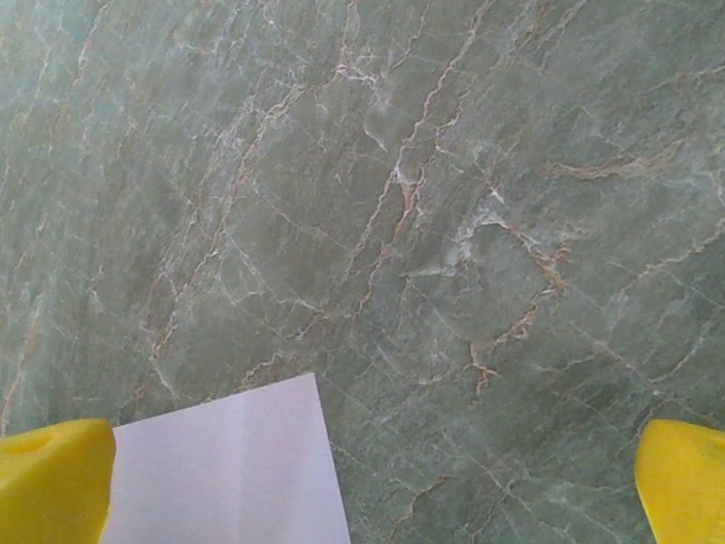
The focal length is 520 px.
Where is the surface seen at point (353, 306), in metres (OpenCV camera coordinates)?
(-0.003, 0.011, 0.166)

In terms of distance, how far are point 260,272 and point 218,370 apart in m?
0.043

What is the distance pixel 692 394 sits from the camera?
11.2cm

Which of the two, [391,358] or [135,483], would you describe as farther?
[135,483]

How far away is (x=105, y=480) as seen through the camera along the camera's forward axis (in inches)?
3.71

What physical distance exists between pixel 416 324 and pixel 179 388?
0.115 meters

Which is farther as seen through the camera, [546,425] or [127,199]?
[127,199]

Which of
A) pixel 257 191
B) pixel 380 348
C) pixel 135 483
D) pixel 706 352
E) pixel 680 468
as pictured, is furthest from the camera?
pixel 135 483

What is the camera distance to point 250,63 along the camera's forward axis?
0.198 m

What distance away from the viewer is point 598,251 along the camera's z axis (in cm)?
12.4

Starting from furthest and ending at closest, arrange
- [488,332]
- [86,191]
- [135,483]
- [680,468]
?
[86,191]
[135,483]
[488,332]
[680,468]

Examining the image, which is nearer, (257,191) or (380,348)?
(380,348)

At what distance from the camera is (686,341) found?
0.113m

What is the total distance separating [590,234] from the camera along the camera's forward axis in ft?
0.411

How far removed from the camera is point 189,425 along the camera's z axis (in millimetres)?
212

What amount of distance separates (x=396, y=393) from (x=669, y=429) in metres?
0.082

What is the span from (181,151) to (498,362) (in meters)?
0.159

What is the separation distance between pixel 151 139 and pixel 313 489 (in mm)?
164

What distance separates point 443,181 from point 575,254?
0.042 metres

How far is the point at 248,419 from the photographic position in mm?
193

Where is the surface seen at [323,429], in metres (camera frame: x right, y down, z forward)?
(-0.013, 0.051, 0.172)

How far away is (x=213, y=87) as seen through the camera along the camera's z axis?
210 mm

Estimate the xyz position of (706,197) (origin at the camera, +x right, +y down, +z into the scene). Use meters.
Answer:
(0.076, -0.016, 0.111)
